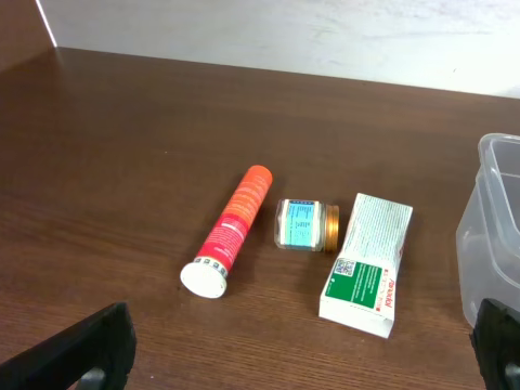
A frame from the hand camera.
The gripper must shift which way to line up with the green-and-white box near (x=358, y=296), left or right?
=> Right, I think.
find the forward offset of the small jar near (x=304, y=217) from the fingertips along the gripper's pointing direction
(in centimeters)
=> 17.7 cm from the fingertips.
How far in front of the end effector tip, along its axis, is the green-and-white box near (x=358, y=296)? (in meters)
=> 0.116 m or so.
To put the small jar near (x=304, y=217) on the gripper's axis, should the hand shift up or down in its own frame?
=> Shift down.
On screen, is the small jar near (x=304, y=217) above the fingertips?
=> Yes.
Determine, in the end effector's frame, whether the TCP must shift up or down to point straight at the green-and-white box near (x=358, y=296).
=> It's down in the gripper's frame.
